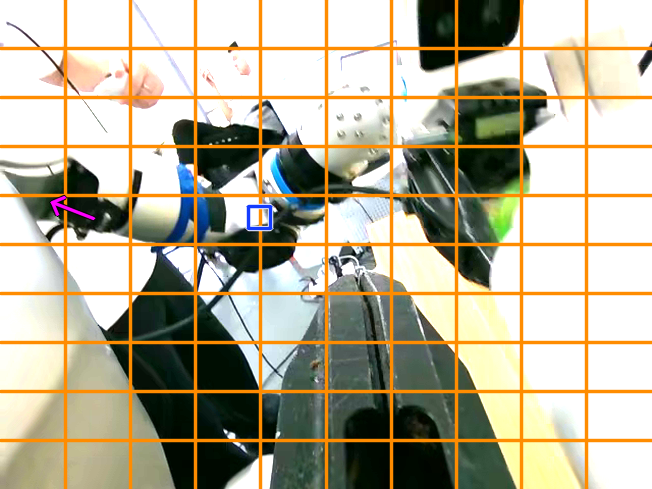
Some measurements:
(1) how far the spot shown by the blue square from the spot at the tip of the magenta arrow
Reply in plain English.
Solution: The distance from the spot shown by the blue square to the spot at the tip of the magenta arrow is 0.149 m.
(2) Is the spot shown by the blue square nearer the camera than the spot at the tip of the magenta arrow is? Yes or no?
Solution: No
